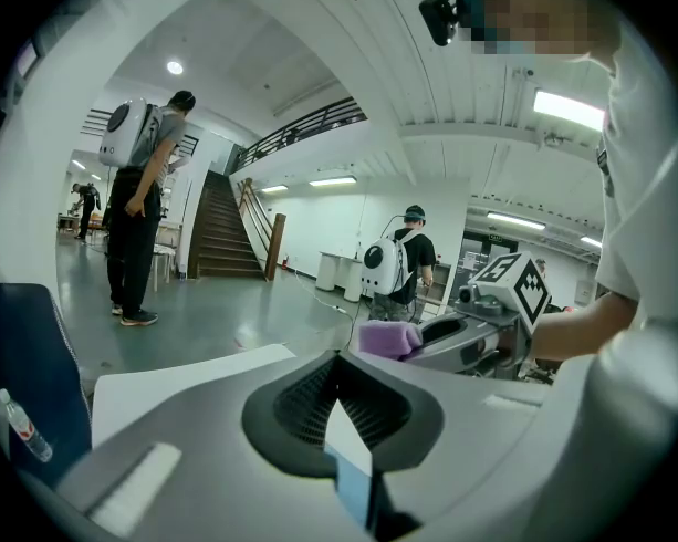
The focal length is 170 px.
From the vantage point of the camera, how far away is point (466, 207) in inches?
95.67

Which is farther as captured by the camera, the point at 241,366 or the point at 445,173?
the point at 445,173

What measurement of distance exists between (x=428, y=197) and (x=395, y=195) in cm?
65.5

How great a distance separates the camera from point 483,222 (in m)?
3.418

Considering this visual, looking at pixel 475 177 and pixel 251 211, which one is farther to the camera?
pixel 251 211

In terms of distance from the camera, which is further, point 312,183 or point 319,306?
point 312,183

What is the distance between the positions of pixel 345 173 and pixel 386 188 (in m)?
1.042

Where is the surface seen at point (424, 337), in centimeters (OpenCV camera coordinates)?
(10.8, 8.5, 19.2)

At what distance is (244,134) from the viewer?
5.392m

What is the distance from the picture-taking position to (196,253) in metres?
1.973

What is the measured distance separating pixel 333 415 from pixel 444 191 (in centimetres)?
348.4

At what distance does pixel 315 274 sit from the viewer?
4.169 meters

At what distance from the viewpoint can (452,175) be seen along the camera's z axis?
242.5cm

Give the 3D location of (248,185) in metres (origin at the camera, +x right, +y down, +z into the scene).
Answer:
(-2.580, -2.446, 4.077)

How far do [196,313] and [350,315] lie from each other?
1.861 m

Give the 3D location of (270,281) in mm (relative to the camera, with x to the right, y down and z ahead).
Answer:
(-1297, 203, 3017)

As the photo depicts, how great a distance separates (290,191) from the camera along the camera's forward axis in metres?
4.716

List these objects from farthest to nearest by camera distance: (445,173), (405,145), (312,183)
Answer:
(312,183) → (445,173) → (405,145)

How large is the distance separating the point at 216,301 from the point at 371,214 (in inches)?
123.37

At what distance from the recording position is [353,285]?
3.069 meters

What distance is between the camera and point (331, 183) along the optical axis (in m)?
3.341

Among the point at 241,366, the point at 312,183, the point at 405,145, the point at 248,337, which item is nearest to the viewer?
the point at 241,366

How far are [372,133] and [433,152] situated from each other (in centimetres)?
97.7
